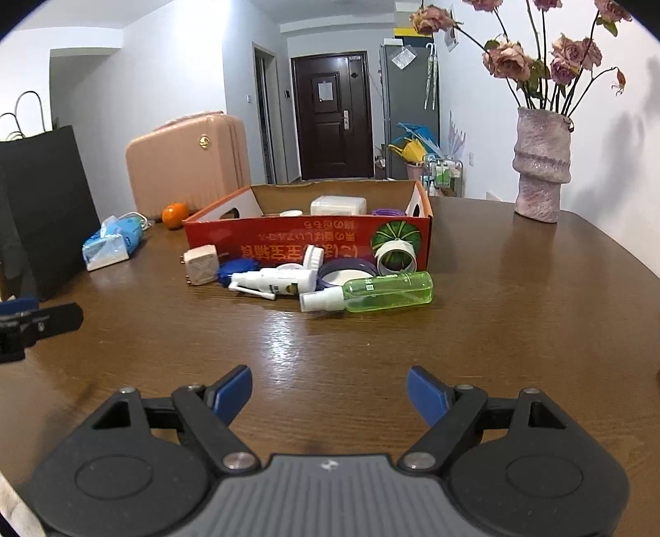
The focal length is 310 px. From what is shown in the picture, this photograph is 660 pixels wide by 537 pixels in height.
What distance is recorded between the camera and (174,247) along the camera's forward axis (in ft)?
1.616

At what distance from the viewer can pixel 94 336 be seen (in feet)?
0.927

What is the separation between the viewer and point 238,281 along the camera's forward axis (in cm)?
32.9

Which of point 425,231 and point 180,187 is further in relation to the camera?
point 180,187

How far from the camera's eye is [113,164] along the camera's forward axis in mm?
2638

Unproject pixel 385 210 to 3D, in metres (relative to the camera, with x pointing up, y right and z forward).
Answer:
(0.150, 0.092, 0.504)

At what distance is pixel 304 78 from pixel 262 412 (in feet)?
16.151

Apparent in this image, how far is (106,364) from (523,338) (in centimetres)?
40.1

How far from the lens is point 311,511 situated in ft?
0.140

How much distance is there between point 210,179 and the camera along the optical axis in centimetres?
59.9

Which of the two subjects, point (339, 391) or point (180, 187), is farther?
point (180, 187)

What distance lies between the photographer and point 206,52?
196.6cm

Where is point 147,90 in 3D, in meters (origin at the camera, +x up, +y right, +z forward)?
(2.121, -1.892, 2.172)

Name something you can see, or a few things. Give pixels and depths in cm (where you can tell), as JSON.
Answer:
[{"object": "purple-rimmed lid", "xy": [345, 275]}, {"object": "green spray bottle", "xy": [371, 291], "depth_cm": 27.6}, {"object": "white case", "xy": [338, 205], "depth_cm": 48.3}, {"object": "white jar", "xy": [395, 256], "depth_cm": 32.7}, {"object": "red cardboard box", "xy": [289, 244], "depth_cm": 36.2}, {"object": "white plug adapter", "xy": [201, 264], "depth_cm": 35.3}]

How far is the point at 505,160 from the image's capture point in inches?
43.47

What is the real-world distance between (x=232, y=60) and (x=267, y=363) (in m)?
3.194

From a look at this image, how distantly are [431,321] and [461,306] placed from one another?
0.142 ft
